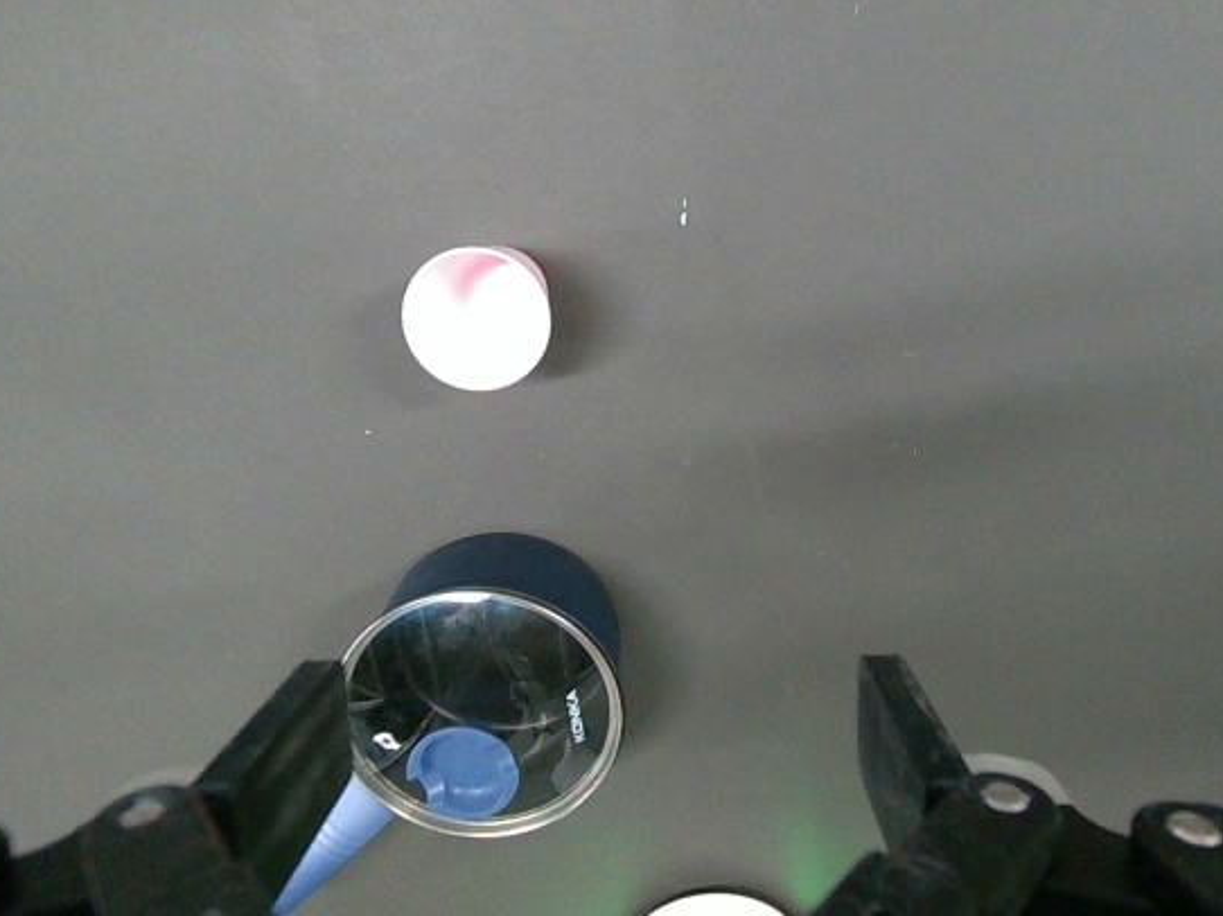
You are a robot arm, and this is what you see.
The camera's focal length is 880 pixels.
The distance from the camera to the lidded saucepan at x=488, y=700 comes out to 53 cm.
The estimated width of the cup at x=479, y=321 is 8 cm.
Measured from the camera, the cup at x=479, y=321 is 47 cm away.
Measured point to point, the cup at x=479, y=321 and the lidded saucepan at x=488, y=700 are 24 cm apart.
